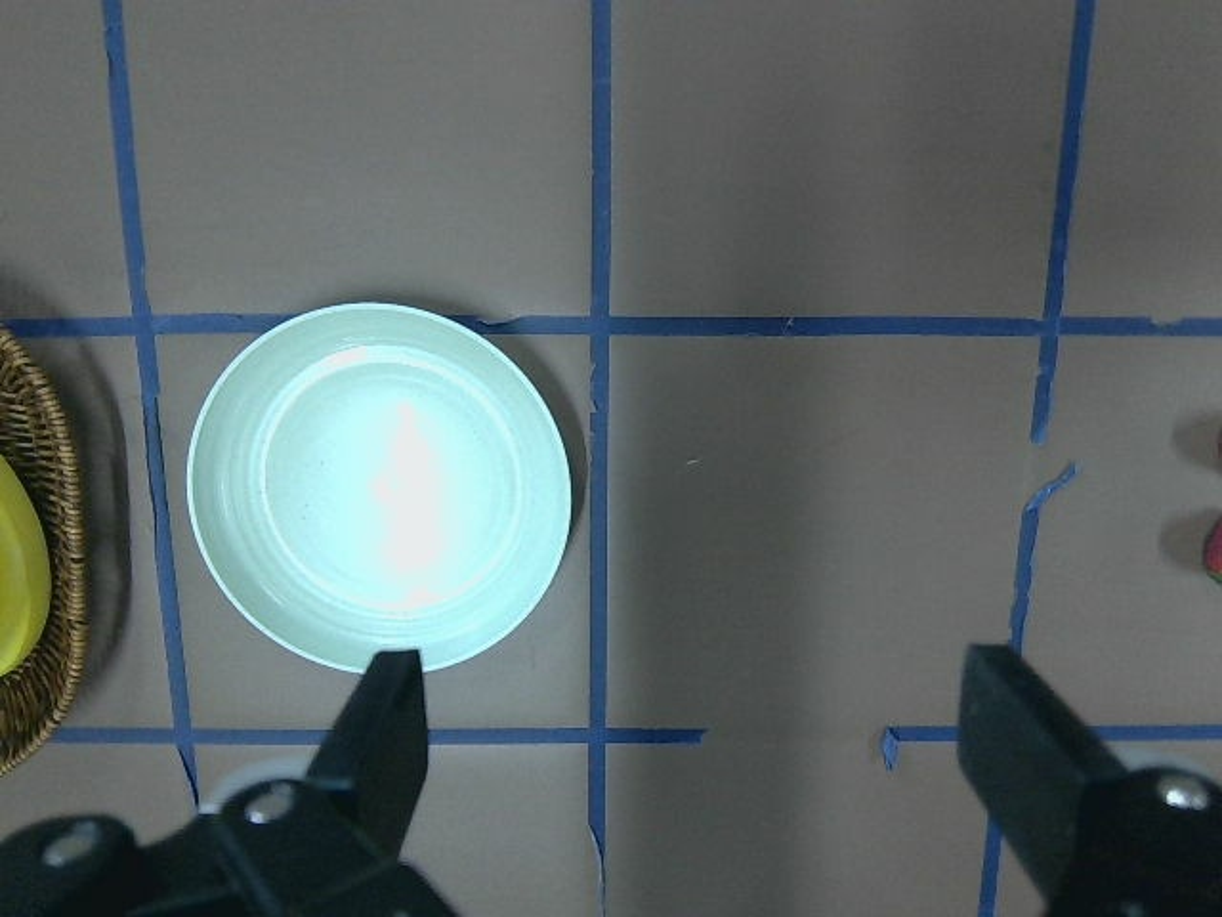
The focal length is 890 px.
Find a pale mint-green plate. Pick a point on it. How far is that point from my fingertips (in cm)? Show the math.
Where the fingertips would meet: at (690, 671), depth ≈ 15.9 cm
Pale mint-green plate: at (379, 491), depth ≈ 47.4 cm
Ahead = object depth - fingertip depth = 47.4 - 15.9 = 31.5 cm
Right of the fingertips ≈ -14.2 cm
Down from the fingertips ≈ -1.9 cm
Straight-line distance = sqrt(ahead^2 + right^2 + down^2) = sqrt(31.5^2 + (-14.2)^2 + (-1.9)^2) = 34.6 cm
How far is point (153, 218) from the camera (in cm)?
45.0
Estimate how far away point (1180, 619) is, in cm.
50.5
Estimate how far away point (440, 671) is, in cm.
50.3
